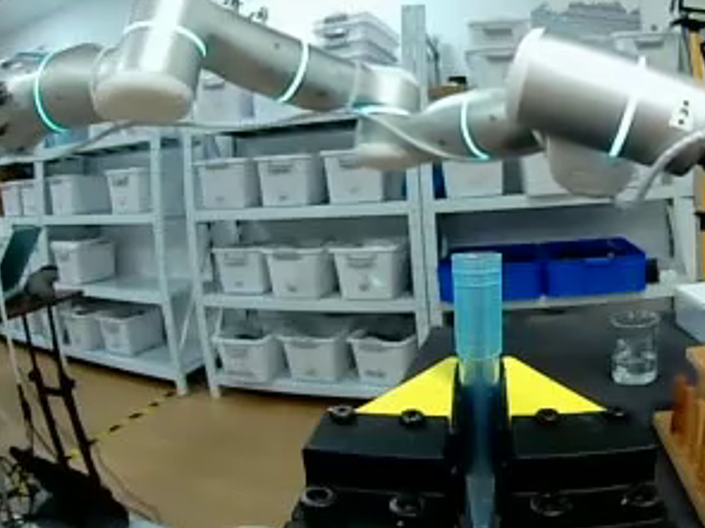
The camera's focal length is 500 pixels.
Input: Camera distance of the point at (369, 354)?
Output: 7.5 ft
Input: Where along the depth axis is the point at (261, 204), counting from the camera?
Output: 8.1 ft
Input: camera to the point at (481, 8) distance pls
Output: 7.7 ft
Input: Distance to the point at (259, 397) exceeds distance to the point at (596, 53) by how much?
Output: 7.2 ft
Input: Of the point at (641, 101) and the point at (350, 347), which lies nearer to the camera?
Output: the point at (641, 101)
